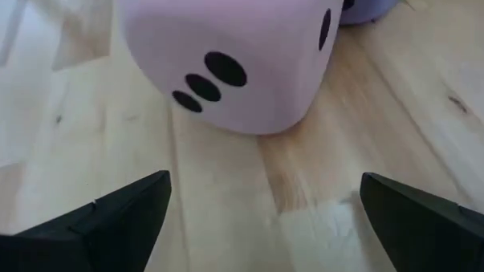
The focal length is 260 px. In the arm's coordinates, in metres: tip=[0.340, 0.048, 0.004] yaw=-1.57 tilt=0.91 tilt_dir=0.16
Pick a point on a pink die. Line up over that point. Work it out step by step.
Pink die: pixel (230, 49)
Spot straight below the gripper: (272, 194)
Offset right in the image ≈ -0.005 m
Offset up in the image ≈ 0.026 m
Image right, in the arm's axes = (cos(yaw), sin(yaw)) = (cos(-1.57), sin(-1.57)) = (0.001, -1.000)
Image up, in the arm's axes = (-sin(yaw), cos(yaw)) = (1.000, 0.001)
Move = offset right × image right + offset up × image up = -0.005 × (0.001, -1.000) + 0.026 × (1.000, 0.001) = (0.026, 0.005) m
New position = tip + move = (0.340, 0.048) + (0.026, 0.005) = (0.366, 0.053) m
Distance to move = √(0.026² + 0.005²) = 0.026 m
Already lined up (within 0.02 m)? 0.026 ≥ 0.02, so no
